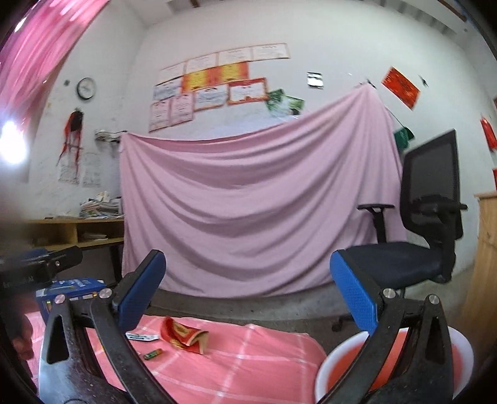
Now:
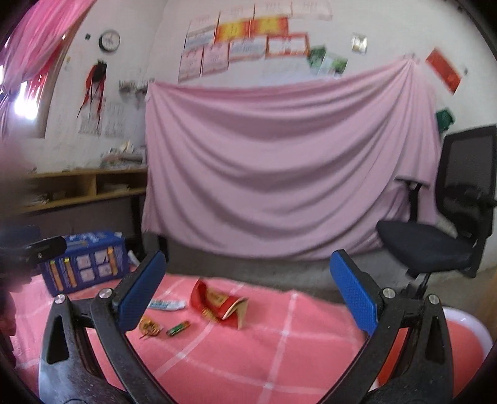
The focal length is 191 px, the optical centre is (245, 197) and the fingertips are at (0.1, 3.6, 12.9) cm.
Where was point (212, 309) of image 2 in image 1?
[179, 339]
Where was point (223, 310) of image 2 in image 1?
[187, 340]
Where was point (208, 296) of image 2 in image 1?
[175, 329]
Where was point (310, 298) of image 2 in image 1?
[265, 329]
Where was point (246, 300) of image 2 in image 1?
[207, 332]
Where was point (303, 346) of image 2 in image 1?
[254, 366]
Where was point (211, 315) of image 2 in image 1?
[178, 344]
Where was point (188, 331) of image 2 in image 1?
[160, 356]
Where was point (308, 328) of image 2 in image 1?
[261, 352]
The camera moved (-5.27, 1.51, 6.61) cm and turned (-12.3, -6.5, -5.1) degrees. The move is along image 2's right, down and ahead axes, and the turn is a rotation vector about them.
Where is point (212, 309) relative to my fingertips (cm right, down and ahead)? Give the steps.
Match in image 1: (179, 339)
Lens distortion: too large to triangulate
Depth by eye ≈ 22.7 cm
Right of the camera ≈ -4.4 cm
Down from the camera ≈ 15.3 cm
From the fingertips = (right, down, depth) - fingertips = (-4.4, 15.3, 22.7) - (0.1, 3.6, 12.9) = (-4.5, 11.7, 9.8) cm
Between the fingers? no
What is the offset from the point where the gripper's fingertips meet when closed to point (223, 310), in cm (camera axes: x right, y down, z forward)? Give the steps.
Match in image 1: (187, 340)
Lens distortion: too large to triangulate
Depth by eye ≈ 22.4 cm
Right of the camera ≈ -2.9 cm
Down from the camera ≈ 15.2 cm
From the fingertips = (right, down, depth) - fingertips = (-2.9, 15.2, 22.4) - (0.1, 3.6, 12.9) = (-3.0, 11.6, 9.5) cm
Between the fingers? no
